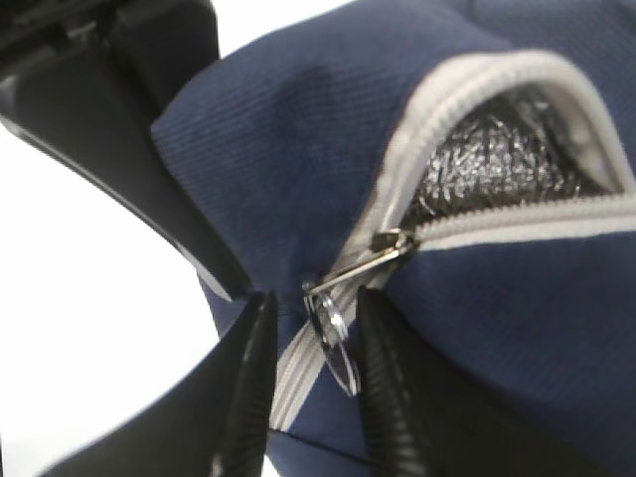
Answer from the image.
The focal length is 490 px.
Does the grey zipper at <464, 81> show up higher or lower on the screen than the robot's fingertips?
In the shot, the grey zipper at <464, 81> appears higher than the robot's fingertips.
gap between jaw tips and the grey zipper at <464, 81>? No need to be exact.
7 cm from the fingertips.
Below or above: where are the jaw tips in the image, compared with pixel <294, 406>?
The jaw tips appear above pixel <294, 406> in the image.
